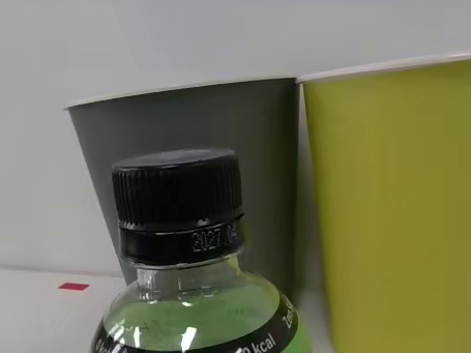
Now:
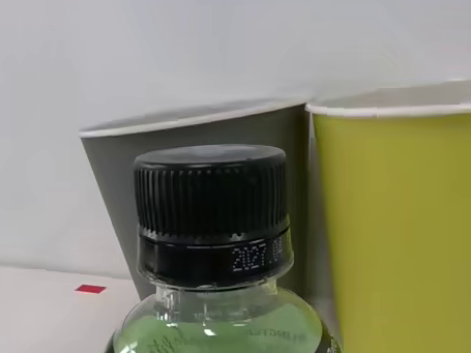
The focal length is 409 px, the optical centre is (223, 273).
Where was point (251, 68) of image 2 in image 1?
[238, 58]
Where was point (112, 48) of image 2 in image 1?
[100, 39]
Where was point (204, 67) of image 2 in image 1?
[192, 58]
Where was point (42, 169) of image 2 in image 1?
[28, 164]
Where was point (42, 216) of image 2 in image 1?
[26, 214]
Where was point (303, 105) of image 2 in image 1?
[294, 79]
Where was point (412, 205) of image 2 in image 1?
[402, 165]
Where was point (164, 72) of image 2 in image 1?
[152, 64]
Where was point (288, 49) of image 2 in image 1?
[275, 38]
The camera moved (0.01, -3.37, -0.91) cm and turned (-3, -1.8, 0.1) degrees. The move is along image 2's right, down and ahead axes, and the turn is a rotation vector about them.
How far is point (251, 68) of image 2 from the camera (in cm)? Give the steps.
Match in image 1: (238, 58)
Lens distortion: small
Without the rotation = (238, 58) rotated by (3, 1.8, -0.1) degrees = (251, 29)
Shift in y = 29 - 68 = -39 px
Pixels from centre = 29 - 273 = -244 px
Depth = (focal length × move down - pixels from centre × move ahead) / shift = (409 × (-3.37) - (-244) × (-0.91)) / (-39) = (-1378.33 - 222.04) / (-39) = -1600.37 / (-39) = 41.0 cm
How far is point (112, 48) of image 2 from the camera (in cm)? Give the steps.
Match in image 1: (100, 39)
Lens distortion: small
Without the rotation = (100, 39) rotated by (3, 1.8, -0.1) degrees = (110, 12)
Shift in y = 12 - 48 = -36 px
Pixels from centre = 12 - 273 = -261 px
Depth = (focal length × move down - pixels from centre × move ahead) / shift = (409 × (-3.37) - (-261) × (-0.91)) / (-36) = (-1378.33 - 237.51) / (-36) = -1615.84 / (-36) = 44.9 cm
